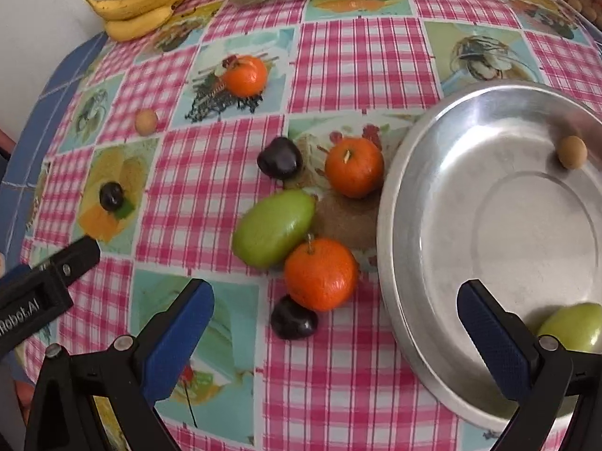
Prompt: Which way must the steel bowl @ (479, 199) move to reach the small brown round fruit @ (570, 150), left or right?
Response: right

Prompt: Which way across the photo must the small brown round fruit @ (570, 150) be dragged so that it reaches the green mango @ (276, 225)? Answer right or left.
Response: left

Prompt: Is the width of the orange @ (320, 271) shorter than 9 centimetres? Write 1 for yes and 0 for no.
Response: 1

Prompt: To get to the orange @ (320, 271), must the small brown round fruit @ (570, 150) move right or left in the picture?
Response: left

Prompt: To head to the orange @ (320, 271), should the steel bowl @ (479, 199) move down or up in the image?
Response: down

